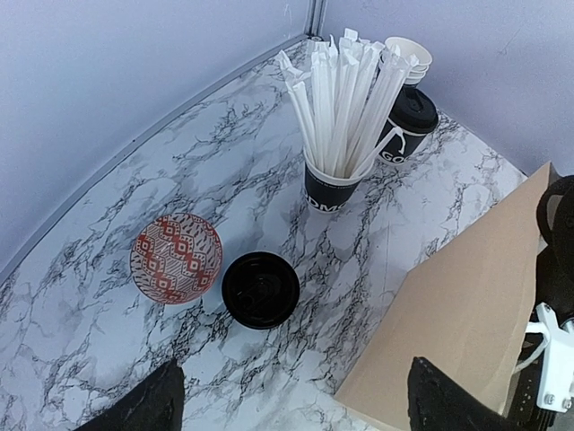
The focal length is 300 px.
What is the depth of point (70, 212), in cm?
41.2
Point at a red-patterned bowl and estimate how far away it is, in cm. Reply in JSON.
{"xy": [177, 256], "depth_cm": 38.8}
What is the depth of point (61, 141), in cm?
36.5
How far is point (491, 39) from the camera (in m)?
0.449
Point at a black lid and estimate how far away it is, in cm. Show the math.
Position in the image: (261, 289)
Opposite edges: (238, 322), (281, 257)
Apparent size = √((281 − 238)² + (322 − 257)²) = 78 px
Actual size ≈ 9.2 cm
Distance = focal length × actual size / apparent size = 300 × 9.2 / 78 = 35.4 cm
